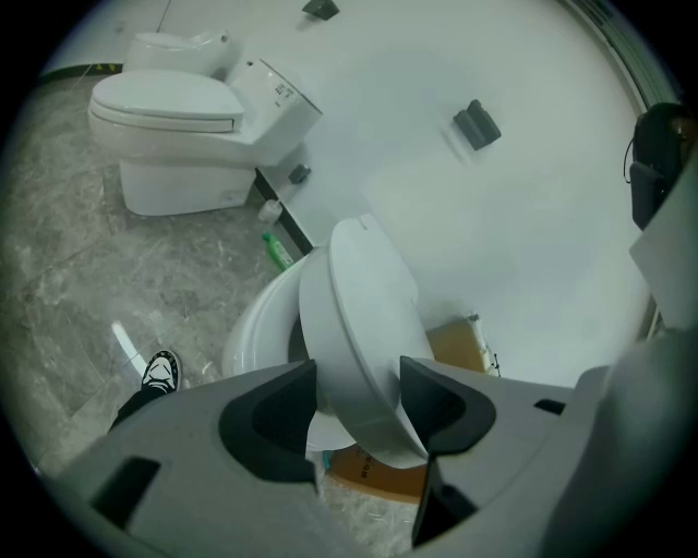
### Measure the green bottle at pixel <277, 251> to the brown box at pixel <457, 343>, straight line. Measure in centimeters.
98.8

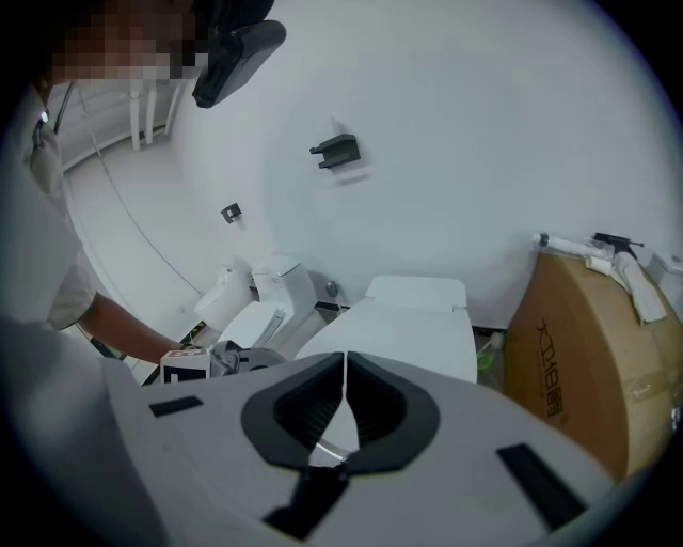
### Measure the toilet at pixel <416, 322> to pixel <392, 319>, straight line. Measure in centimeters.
8.5

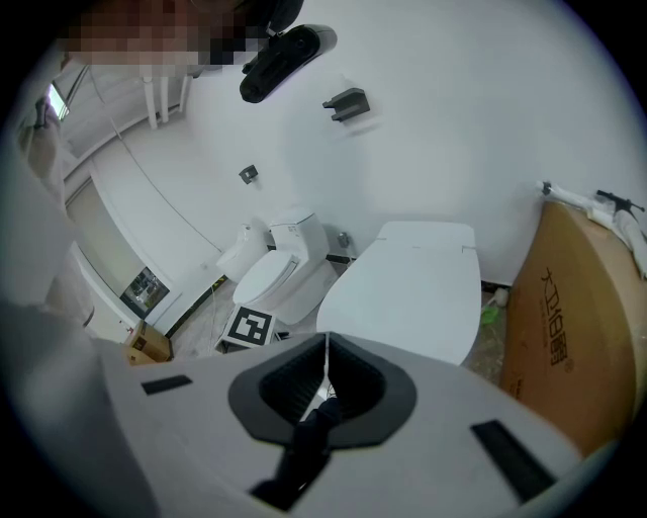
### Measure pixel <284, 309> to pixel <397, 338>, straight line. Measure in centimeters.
80.2

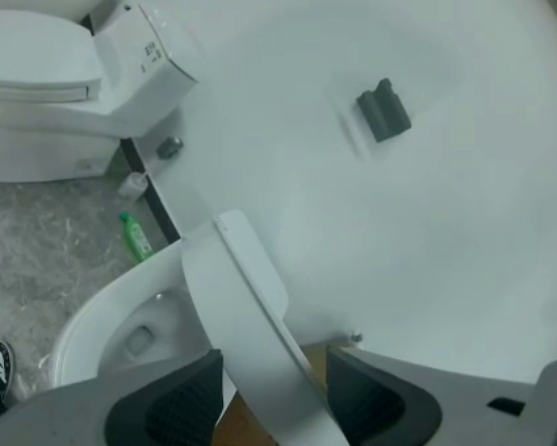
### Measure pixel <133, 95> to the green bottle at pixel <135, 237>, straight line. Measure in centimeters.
54.1

